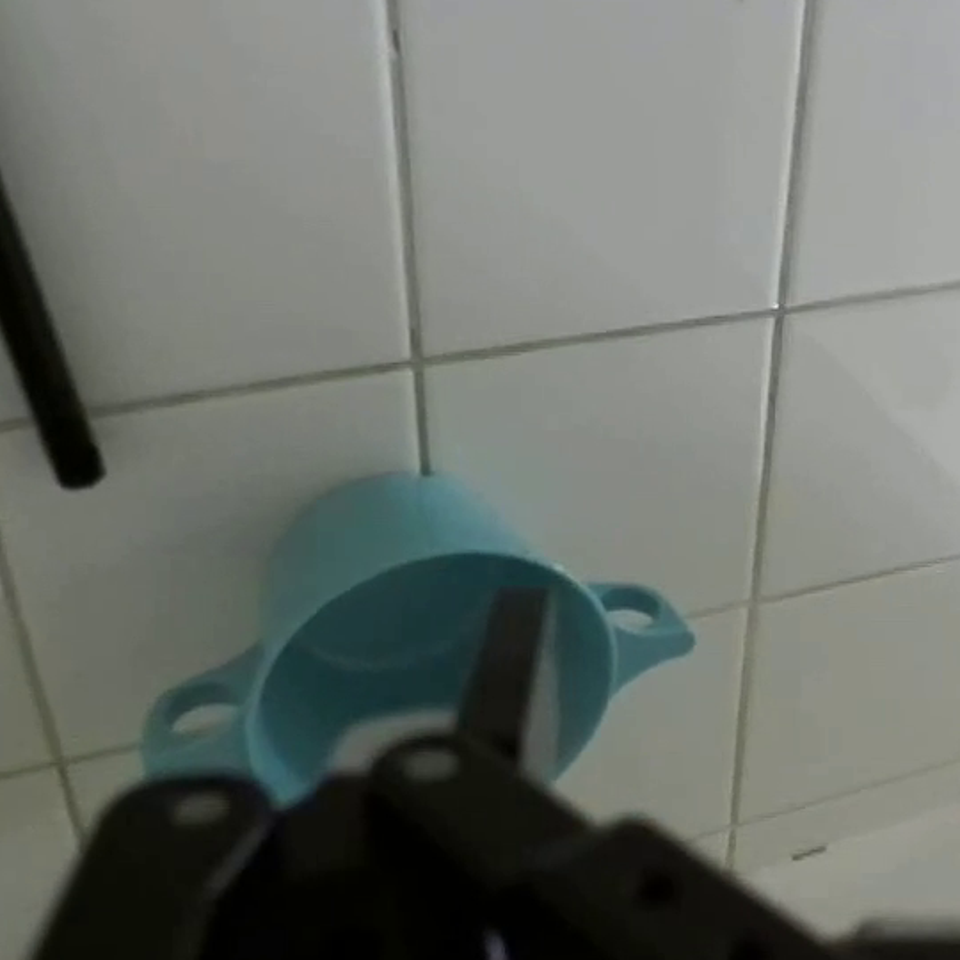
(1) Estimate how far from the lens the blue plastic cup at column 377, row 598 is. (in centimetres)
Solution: 38.4 cm
